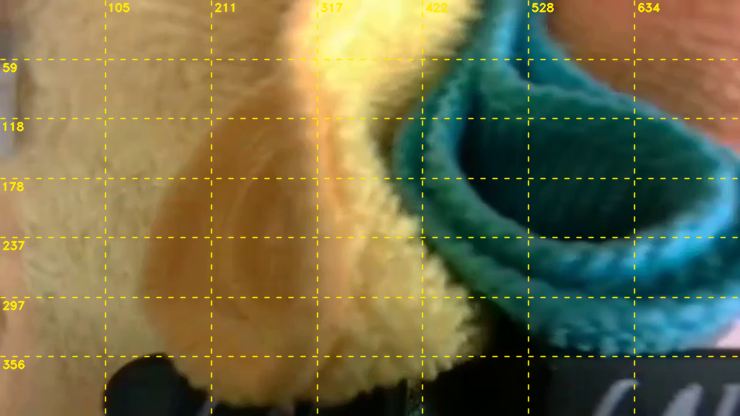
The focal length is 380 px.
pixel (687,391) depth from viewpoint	4 centimetres
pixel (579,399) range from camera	4 centimetres
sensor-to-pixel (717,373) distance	4 centimetres
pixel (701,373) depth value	4 centimetres
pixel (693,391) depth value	4 centimetres
